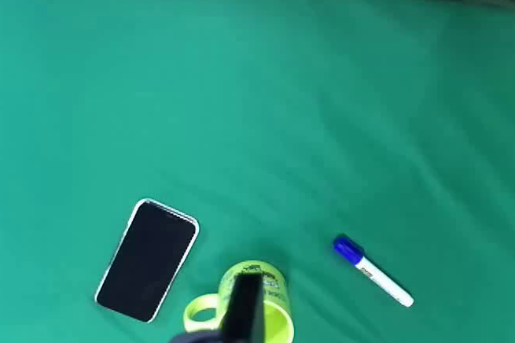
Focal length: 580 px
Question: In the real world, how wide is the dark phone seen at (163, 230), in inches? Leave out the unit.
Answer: 2.8

